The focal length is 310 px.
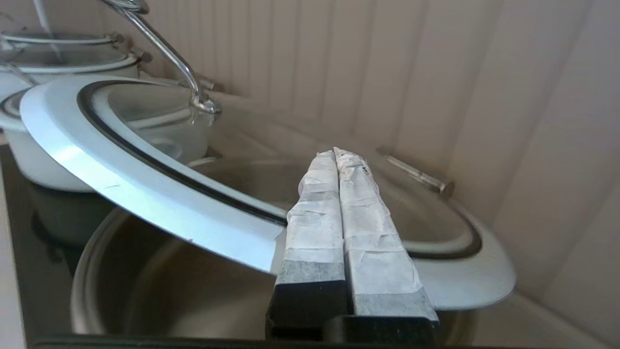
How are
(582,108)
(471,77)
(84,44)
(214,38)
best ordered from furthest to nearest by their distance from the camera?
(84,44) → (214,38) → (471,77) → (582,108)

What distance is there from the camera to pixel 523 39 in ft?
0.94

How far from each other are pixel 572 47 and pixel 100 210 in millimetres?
612

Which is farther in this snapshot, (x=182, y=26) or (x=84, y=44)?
(x=84, y=44)

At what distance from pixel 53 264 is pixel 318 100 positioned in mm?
424

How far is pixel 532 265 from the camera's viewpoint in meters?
0.33

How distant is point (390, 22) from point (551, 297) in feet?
1.19

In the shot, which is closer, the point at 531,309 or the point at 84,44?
the point at 531,309

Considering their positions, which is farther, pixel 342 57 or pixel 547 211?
pixel 342 57

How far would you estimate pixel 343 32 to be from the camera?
0.44m

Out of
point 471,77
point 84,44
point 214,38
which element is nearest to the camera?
point 471,77

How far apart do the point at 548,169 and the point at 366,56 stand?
0.25 m

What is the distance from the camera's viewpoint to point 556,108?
283 millimetres

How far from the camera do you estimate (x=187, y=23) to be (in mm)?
774

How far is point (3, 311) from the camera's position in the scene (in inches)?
12.51

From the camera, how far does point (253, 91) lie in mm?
644

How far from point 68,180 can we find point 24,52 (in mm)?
596

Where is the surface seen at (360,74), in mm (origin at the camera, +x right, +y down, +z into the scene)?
(70, -141, 435)

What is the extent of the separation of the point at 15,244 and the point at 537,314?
63.6 cm

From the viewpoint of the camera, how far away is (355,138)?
472 mm

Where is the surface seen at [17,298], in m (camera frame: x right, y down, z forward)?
(-0.316, 0.133, 0.331)

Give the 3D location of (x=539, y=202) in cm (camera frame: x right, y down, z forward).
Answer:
(23.5, 2.8, 31.4)

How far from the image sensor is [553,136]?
29.1 centimetres
